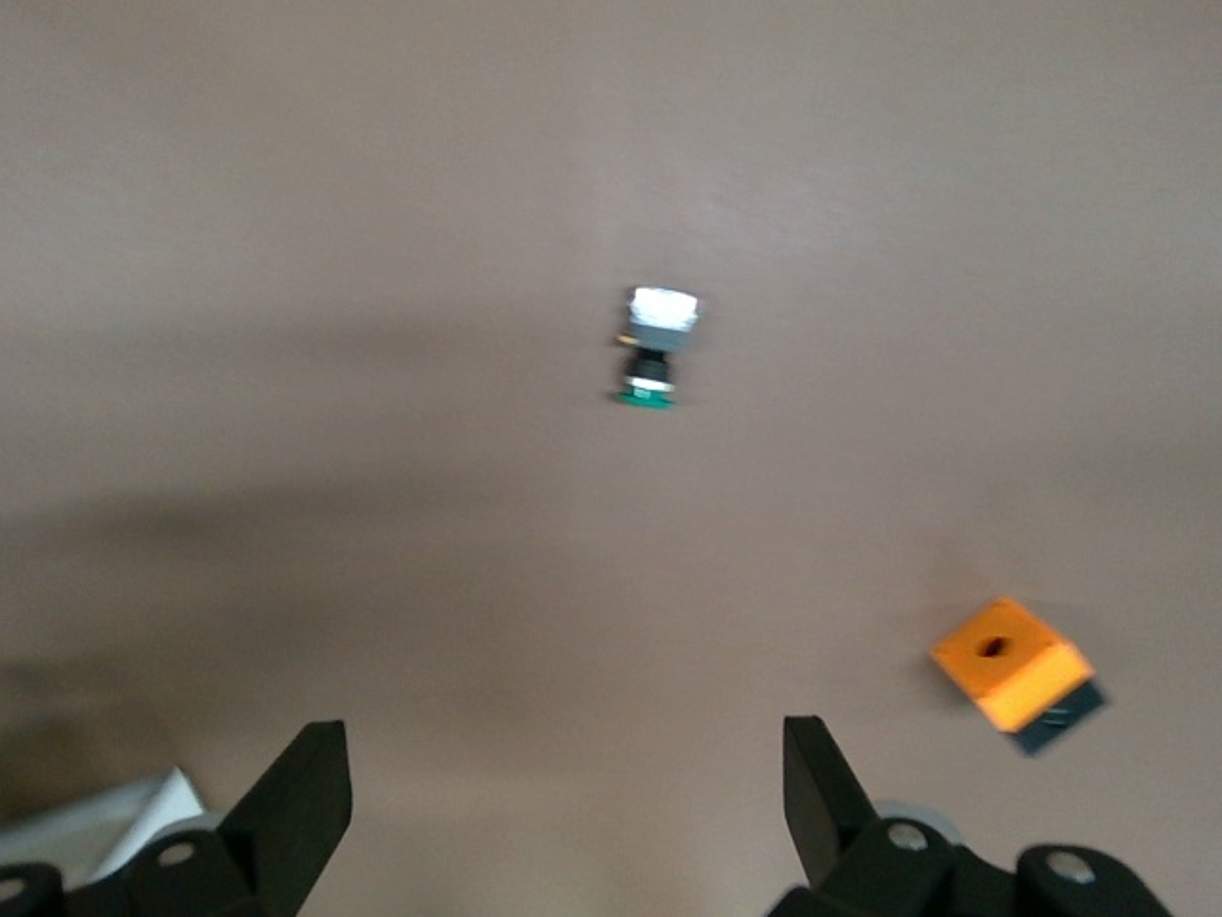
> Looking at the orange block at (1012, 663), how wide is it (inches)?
3.2 in
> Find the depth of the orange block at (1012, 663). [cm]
51.8 cm
